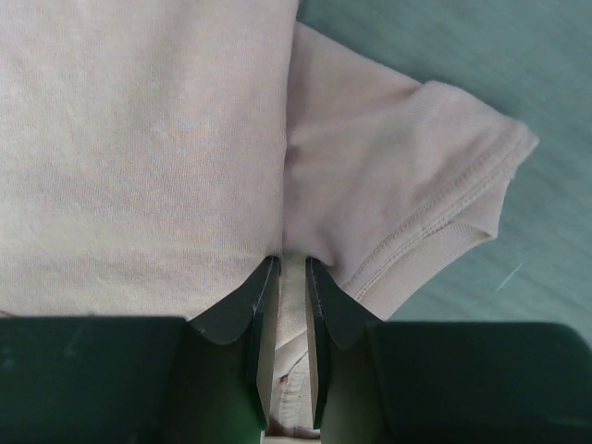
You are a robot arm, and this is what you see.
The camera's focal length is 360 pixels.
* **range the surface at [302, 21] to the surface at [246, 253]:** 9.0 centimeters
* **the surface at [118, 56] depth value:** 11.9 centimeters
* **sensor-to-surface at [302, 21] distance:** 12.4 centimeters
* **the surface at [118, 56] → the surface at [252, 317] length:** 9.8 centimeters
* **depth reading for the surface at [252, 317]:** 8.3 centimeters
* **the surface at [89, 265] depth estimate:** 14.9 centimeters
